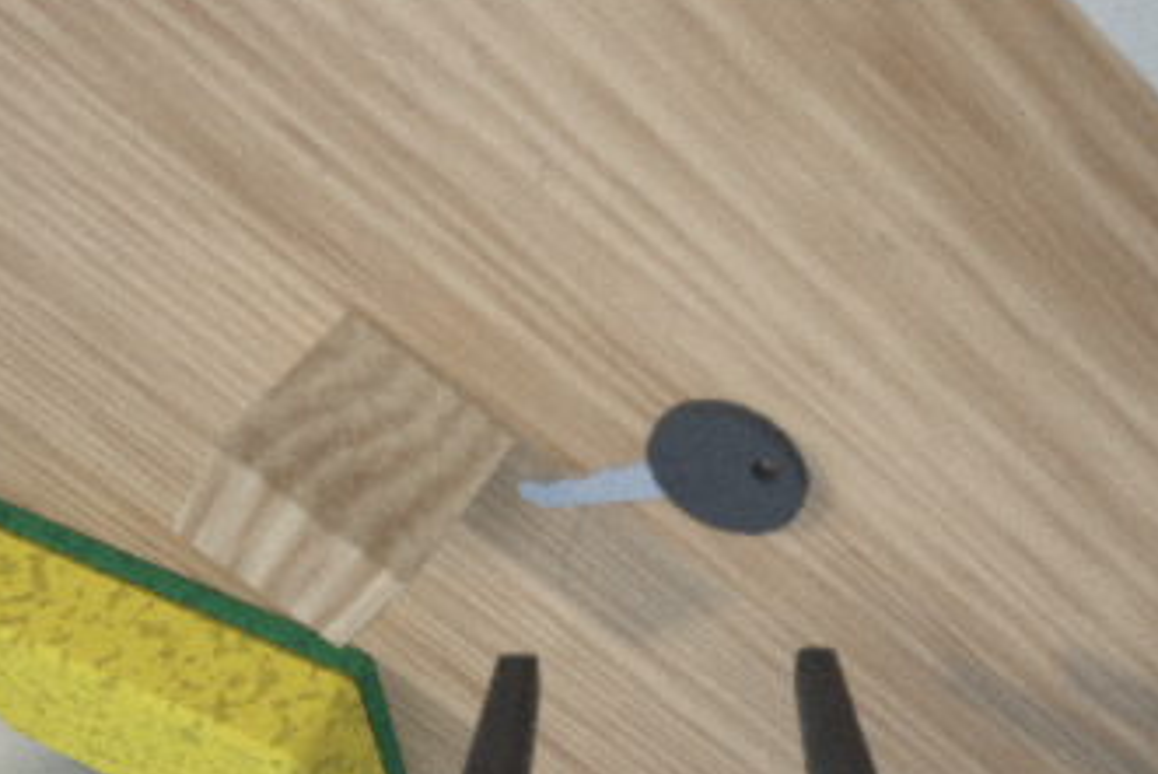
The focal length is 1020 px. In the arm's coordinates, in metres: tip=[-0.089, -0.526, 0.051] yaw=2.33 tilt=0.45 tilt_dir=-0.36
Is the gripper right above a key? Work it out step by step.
Key: pixel (697, 471)
Going straight down, the gripper lands at: (749, 498)
Gap right in the image: about -0.007 m
Gap up in the image: about 0.003 m
Image right, in the arm's axes = (cos(yaw), sin(yaw)) = (cos(2.33), sin(2.33)) = (-0.688, 0.725)
Image up, in the arm's axes = (-sin(yaw), cos(yaw)) = (-0.725, -0.688)
Move = gap right * image right + gap up * image up = -0.007 * (-0.688, 0.725) + 0.003 * (-0.725, -0.688) = (0.003, -0.007) m
Goal = tip + move = (-0.089, -0.526) + (0.003, -0.007) = (-0.086, -0.533) m
Length of the move = sqrt(0.003^2 + (-0.007)^2) = 0.008 m
Lined up (within 0.02 m)? 0.008 < 0.02, so yes
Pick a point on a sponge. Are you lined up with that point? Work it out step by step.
Sponge: pixel (162, 684)
Going straight down, the gripper lands at: (749, 498)
Gap right in the image: about -0.117 m
Gap up in the image: about -0.086 m
Image right, in the arm's axes = (cos(yaw), sin(yaw)) = (cos(2.33), sin(2.33)) = (-0.688, 0.725)
Image up, in the arm's axes = (-sin(yaw), cos(yaw)) = (-0.725, -0.688)
Move = gap right * image right + gap up * image up = -0.117 * (-0.688, 0.725) + (-0.086) * (-0.725, -0.688) = (0.143, -0.026) m
Goal = tip + move = (-0.089, -0.526) + (0.143, -0.026) = (0.054, -0.552) m
Length of the move = sqrt(0.143^2 + (-0.026)^2) = 0.145 m
Lined up (within 0.02 m)? 0.145 >= 0.02, so no
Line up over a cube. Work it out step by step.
Cube: pixel (341, 481)
Going straight down, the gripper lands at: (749, 498)
Gap right in the image: about -0.050 m
Gap up in the image: about 0.003 m
Image right, in the arm's axes = (cos(yaw), sin(yaw)) = (cos(2.33), sin(2.33)) = (-0.688, 0.725)
Image up, in the arm's axes = (-sin(yaw), cos(yaw)) = (-0.725, -0.688)
Move = gap right * image right + gap up * image up = -0.050 * (-0.688, 0.725) + 0.003 * (-0.725, -0.688) = (0.032, -0.038) m
Goal = tip + move = (-0.089, -0.526) + (0.032, -0.038) = (-0.057, -0.564) m
Length of the move = sqrt(0.032^2 + (-0.038)^2) = 0.050 m
Already lined up (within 0.02 m)? 0.050 >= 0.02, so no
